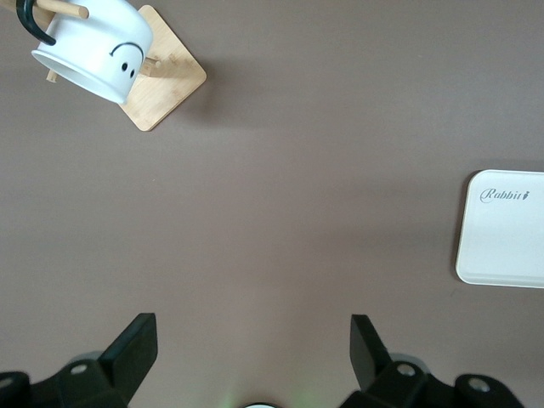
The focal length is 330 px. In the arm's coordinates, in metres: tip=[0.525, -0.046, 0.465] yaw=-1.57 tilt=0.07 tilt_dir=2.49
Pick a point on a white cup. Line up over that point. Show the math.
White cup: pixel (99, 51)
Going straight down, the gripper lands at: (280, 204)
Offset right in the image: about -0.166 m
Offset up in the image: about 0.192 m
Image right, in the arm's axes = (cos(yaw), sin(yaw)) = (cos(-1.57), sin(-1.57)) = (0.001, -1.000)
Image up, in the arm's axes = (-sin(yaw), cos(yaw)) = (1.000, 0.001)
Move = offset right * image right + offset up * image up = -0.166 * (0.001, -1.000) + 0.192 * (1.000, 0.001) = (0.192, 0.166) m
Target = tip + move = (0.525, -0.046) + (0.192, 0.166) = (0.717, 0.120) m
Distance to move = sqrt(0.192^2 + 0.166^2) = 0.254 m
Lined up already (within 0.02 m)? 0.254 >= 0.02, so no
